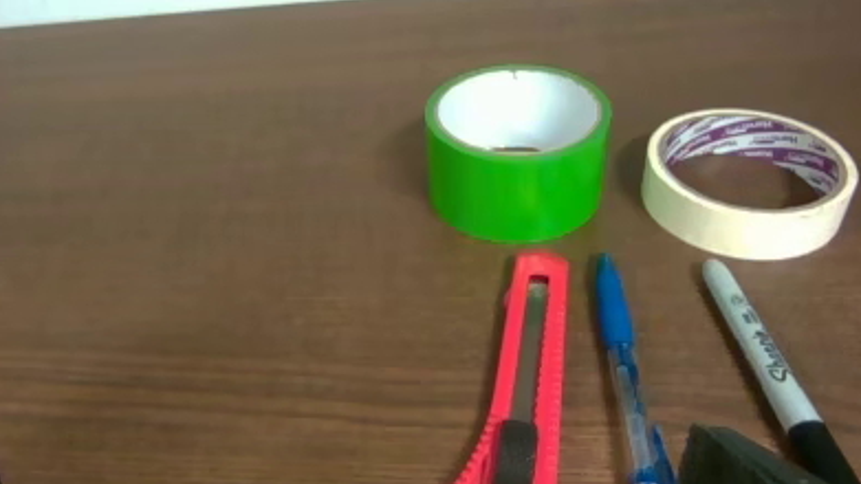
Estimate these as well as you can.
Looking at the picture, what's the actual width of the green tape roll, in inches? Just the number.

3

